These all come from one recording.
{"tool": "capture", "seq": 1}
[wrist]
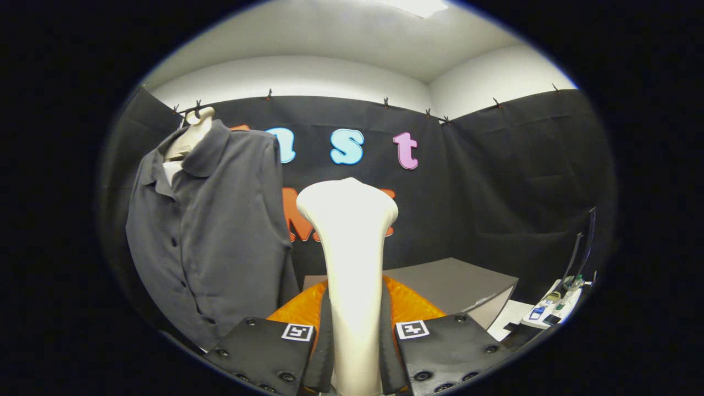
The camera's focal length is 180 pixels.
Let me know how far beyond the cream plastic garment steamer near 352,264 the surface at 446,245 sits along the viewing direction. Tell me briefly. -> Depth difference is 111.2 cm.
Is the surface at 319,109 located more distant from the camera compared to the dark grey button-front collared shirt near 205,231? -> Yes
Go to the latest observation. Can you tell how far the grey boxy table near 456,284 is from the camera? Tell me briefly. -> 41.0 cm from the camera.
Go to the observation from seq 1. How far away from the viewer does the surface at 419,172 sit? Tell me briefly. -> Estimated at 119.1 cm.
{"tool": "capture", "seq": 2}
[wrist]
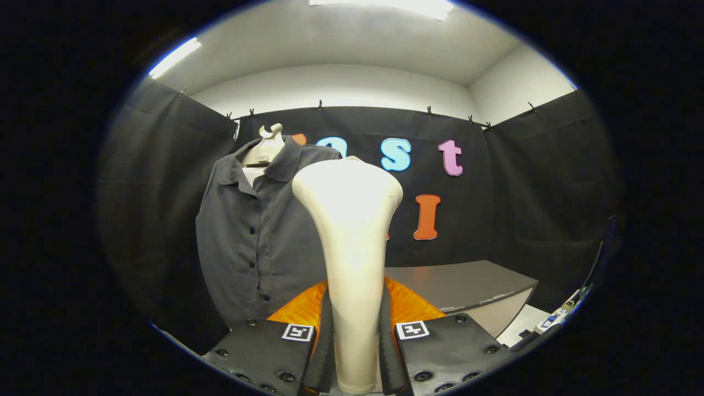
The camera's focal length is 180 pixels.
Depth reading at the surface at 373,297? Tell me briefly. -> I'd say 9.9 cm.
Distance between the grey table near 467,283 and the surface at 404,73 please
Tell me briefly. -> They're about 217.6 cm apart.
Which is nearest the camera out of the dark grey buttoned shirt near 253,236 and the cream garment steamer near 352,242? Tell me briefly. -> The cream garment steamer is closest.
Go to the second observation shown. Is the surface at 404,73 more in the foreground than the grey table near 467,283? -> No
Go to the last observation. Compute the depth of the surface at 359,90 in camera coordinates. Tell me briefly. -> I'd estimate 135.5 cm.
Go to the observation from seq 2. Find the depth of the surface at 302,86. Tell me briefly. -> The surface at 302,86 sits about 134.4 cm away.
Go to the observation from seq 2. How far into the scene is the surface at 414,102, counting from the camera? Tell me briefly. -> Estimated at 136.1 cm.
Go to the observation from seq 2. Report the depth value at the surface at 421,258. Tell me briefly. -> Estimated at 101.8 cm.
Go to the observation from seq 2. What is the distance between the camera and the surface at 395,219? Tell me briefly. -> Close to 102.0 cm.
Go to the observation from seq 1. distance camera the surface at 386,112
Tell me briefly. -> Roughly 116.4 cm.
